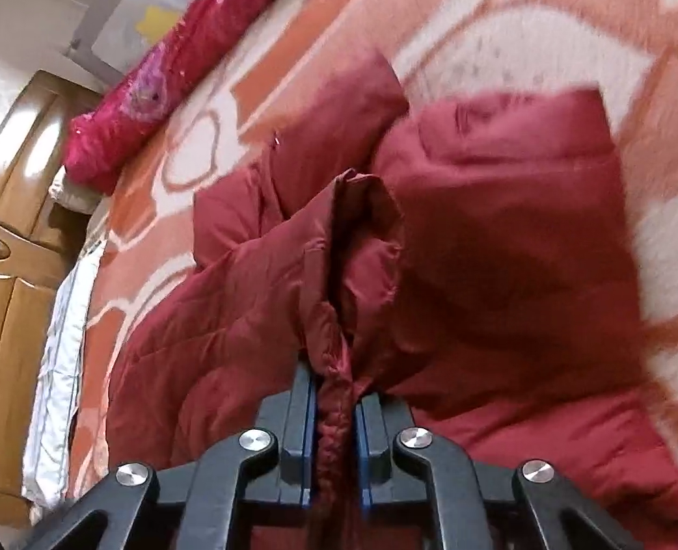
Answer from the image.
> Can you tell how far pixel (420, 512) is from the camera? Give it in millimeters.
70
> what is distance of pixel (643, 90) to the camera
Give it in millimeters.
161
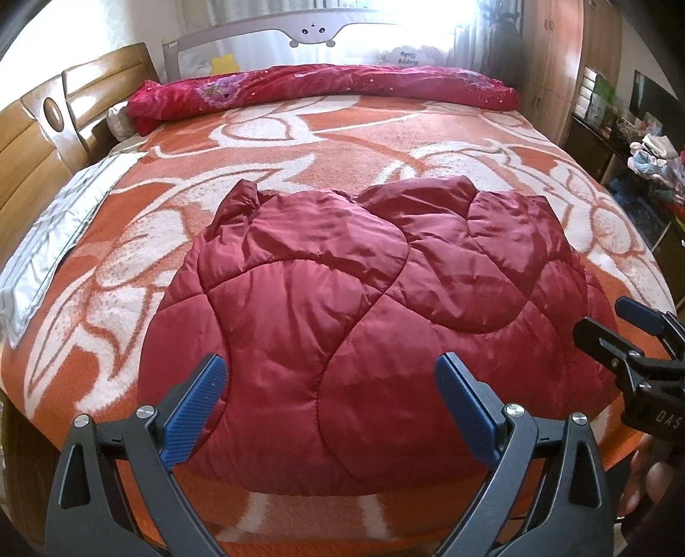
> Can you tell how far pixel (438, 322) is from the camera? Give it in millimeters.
163
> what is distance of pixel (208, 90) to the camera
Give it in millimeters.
788
